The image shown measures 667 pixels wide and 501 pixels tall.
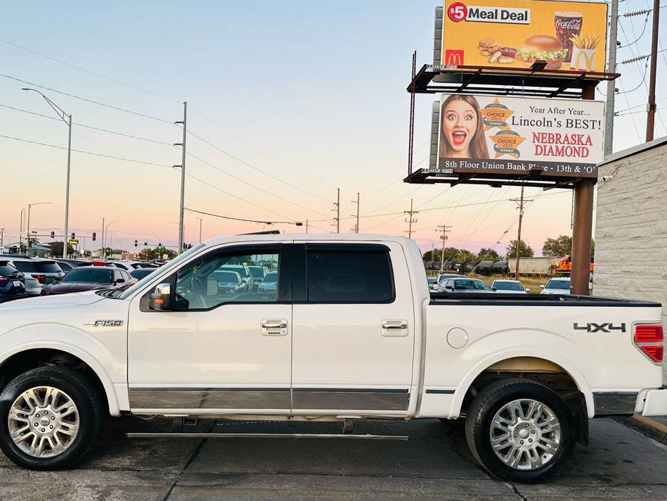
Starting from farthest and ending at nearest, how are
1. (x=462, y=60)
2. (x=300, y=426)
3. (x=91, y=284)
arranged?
1. (x=462, y=60)
2. (x=91, y=284)
3. (x=300, y=426)

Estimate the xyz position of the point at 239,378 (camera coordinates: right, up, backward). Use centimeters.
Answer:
(-77, -104, -511)

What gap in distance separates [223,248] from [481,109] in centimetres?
1510

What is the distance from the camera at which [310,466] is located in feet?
17.8

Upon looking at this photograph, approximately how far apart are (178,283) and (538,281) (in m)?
76.7

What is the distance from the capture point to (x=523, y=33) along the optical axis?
1957 centimetres

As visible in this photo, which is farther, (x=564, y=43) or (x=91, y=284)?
(x=564, y=43)

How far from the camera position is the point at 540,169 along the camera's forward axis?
1836 cm

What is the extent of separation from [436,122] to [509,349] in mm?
14521

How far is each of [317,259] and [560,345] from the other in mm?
2104

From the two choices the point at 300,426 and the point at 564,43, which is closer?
the point at 300,426

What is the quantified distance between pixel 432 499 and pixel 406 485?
1.08 feet

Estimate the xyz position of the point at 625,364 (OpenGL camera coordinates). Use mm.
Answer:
(2382, -933, -5333)

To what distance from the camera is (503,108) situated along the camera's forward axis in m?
18.9

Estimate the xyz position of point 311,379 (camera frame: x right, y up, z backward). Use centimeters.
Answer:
(-18, -105, -514)

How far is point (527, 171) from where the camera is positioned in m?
18.6

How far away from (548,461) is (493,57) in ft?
53.5

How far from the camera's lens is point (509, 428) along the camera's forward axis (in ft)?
17.3

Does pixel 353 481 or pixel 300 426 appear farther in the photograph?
pixel 300 426

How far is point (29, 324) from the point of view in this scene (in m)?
5.10

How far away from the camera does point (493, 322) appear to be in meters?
5.24

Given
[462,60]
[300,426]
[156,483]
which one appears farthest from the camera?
[462,60]

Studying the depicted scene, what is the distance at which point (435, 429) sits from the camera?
683 centimetres
